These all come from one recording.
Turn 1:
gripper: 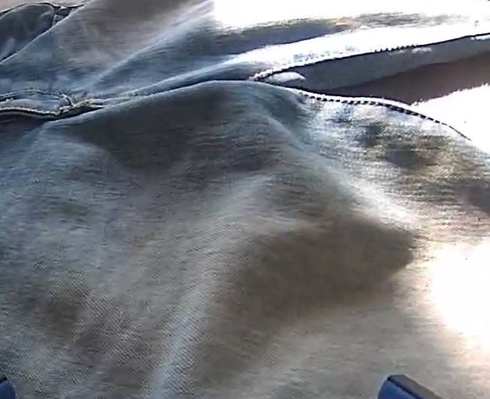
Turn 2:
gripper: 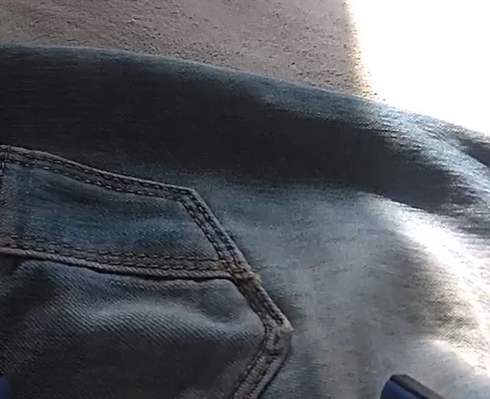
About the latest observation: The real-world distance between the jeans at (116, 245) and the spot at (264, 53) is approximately 148mm.
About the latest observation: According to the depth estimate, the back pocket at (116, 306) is 148mm from the camera.
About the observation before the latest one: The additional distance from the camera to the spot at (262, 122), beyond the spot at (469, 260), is 34mm.
